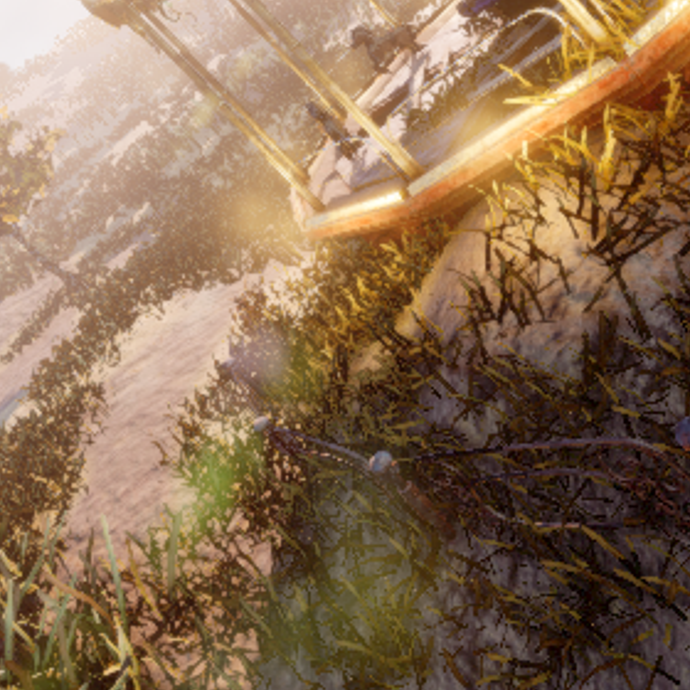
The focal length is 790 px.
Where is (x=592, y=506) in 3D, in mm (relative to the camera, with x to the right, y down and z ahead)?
(1276, 807, 4815)

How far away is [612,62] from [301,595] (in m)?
4.38

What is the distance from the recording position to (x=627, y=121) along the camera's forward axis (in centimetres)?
657

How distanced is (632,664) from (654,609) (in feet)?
1.03

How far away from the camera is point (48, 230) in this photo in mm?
30424

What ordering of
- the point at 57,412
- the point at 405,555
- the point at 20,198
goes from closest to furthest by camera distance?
the point at 405,555 → the point at 57,412 → the point at 20,198

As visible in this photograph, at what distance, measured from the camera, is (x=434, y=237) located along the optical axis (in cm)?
754

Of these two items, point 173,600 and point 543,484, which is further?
point 173,600

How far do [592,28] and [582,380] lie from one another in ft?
9.11

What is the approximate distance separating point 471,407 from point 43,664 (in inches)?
158

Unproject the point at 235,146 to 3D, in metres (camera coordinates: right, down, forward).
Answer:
(-3.05, -5.52, 21.13)

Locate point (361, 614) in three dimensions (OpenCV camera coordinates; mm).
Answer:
(39, 1636, 5472)

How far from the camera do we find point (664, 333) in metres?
4.88

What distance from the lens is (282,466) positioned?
7147 millimetres

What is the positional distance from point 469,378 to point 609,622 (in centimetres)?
148

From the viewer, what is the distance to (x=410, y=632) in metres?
5.49

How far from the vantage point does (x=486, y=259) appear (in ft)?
20.1

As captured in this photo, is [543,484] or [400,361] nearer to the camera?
[543,484]

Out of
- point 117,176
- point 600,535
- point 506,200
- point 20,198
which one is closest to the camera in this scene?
point 600,535

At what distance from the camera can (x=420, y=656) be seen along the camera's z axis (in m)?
5.23

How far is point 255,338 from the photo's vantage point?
10.1 metres

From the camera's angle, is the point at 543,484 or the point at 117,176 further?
the point at 117,176

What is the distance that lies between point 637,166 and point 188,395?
601cm
